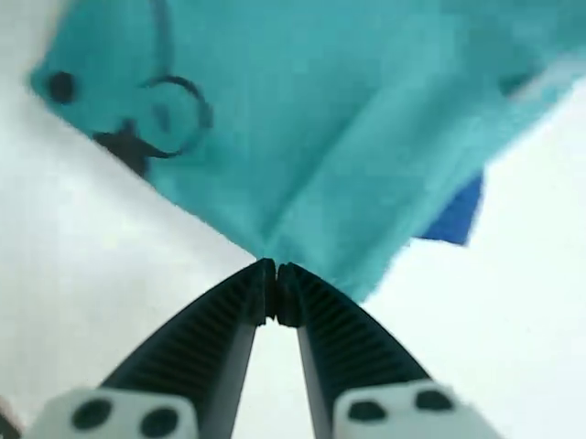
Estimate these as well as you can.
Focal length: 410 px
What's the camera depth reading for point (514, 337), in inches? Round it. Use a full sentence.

Point (514, 337) lies at roughly 10 in from the camera.

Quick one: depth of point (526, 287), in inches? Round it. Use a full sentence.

Looking through the camera, point (526, 287) is about 10 in away.

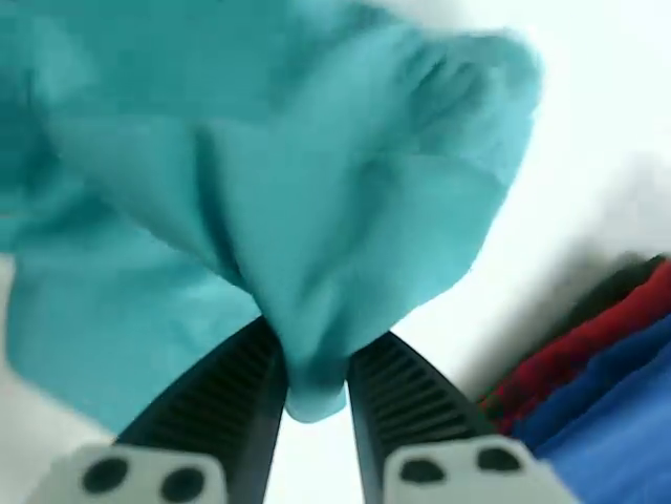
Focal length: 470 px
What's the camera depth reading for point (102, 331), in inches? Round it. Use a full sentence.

Point (102, 331) lies at roughly 8 in from the camera.

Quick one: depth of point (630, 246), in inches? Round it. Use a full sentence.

Looking through the camera, point (630, 246) is about 10 in away.

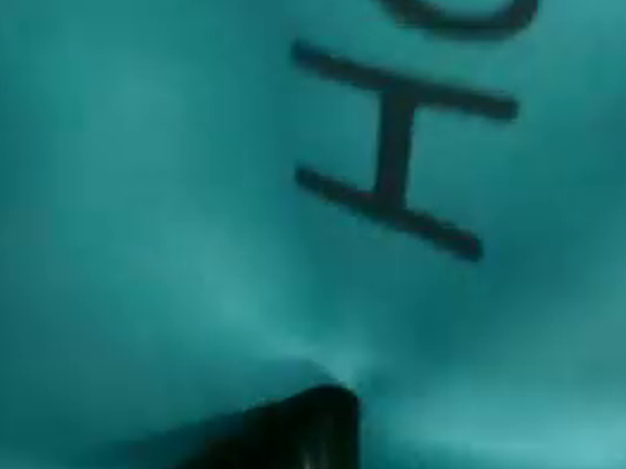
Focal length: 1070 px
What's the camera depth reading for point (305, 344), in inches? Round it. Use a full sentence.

Point (305, 344) lies at roughly 5 in from the camera.

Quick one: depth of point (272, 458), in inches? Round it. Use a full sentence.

Looking through the camera, point (272, 458) is about 5 in away.

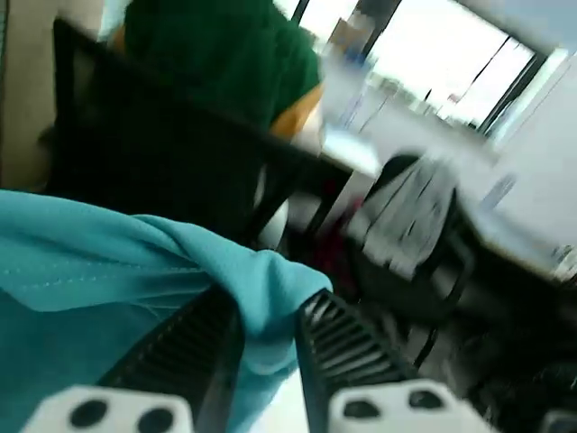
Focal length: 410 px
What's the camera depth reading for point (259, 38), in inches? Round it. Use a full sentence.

Point (259, 38) lies at roughly 29 in from the camera.

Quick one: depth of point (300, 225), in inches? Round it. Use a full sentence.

Looking through the camera, point (300, 225) is about 92 in away.

